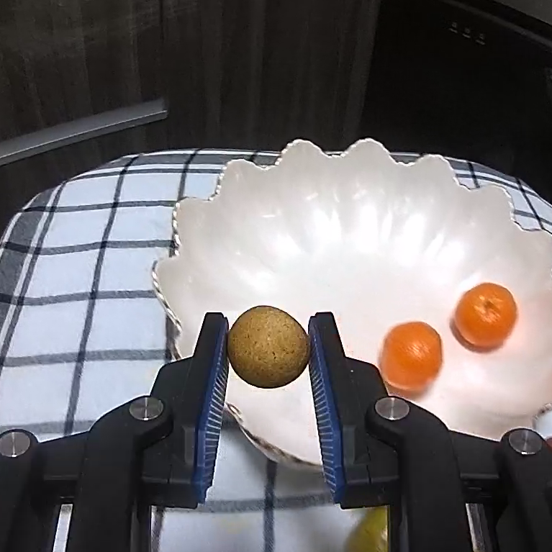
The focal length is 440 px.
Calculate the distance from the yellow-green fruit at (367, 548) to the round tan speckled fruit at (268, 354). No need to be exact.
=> 6 inches
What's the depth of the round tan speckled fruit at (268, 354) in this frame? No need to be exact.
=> 4 inches
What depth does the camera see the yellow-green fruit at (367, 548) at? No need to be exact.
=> 6 inches
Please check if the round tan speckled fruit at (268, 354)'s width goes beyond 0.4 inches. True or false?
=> true
